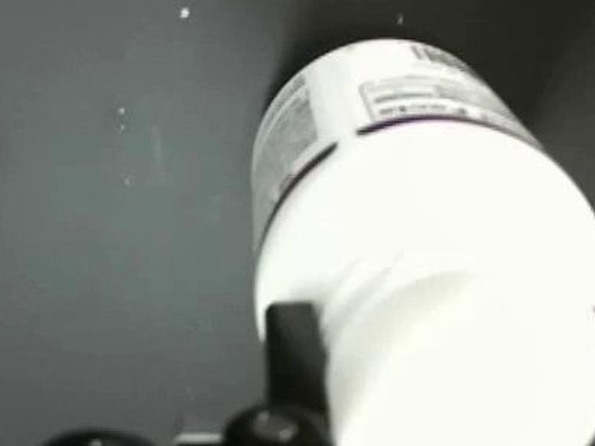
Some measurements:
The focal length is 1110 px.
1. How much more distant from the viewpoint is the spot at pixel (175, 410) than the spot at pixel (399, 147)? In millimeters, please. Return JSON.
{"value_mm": 112}
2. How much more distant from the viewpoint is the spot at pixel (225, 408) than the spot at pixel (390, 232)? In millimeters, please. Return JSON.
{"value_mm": 119}
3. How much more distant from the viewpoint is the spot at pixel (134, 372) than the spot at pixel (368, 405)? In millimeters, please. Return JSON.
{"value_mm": 118}
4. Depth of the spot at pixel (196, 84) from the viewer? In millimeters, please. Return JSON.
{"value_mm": 243}
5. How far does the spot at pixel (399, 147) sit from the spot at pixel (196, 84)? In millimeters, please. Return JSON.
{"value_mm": 85}
